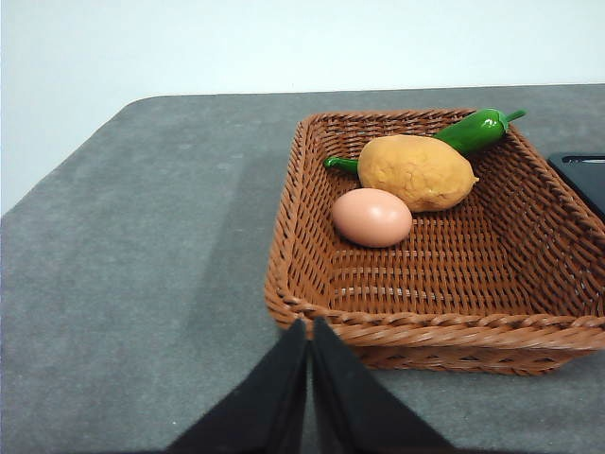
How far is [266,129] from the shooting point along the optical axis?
0.57m

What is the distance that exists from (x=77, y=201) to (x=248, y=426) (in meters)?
0.41

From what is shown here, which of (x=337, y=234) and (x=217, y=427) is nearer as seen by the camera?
(x=217, y=427)

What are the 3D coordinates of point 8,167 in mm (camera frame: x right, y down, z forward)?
(-506, -100, 725)

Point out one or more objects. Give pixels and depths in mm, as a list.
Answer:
- pale egg [372,217]: 304 mm
- orange lumpy fruit [417,170]: 329 mm
- green pepper [477,129]: 372 mm
- wicker basket [312,275]: 270 mm

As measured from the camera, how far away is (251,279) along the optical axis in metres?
0.32

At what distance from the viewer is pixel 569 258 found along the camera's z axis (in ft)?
0.86

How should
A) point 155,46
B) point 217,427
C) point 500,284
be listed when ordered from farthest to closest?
1. point 155,46
2. point 500,284
3. point 217,427

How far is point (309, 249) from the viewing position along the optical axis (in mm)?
282

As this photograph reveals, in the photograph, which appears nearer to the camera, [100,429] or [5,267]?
[100,429]

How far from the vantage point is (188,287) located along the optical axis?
31.1 cm

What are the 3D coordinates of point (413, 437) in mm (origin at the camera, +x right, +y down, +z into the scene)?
(17, 34, 69)

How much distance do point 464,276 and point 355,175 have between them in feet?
0.52

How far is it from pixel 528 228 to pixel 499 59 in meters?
0.47

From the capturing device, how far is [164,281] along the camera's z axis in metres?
0.32

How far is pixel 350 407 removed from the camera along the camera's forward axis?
7.7 cm

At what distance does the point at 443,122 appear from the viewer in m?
0.42

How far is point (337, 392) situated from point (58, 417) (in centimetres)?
21.3
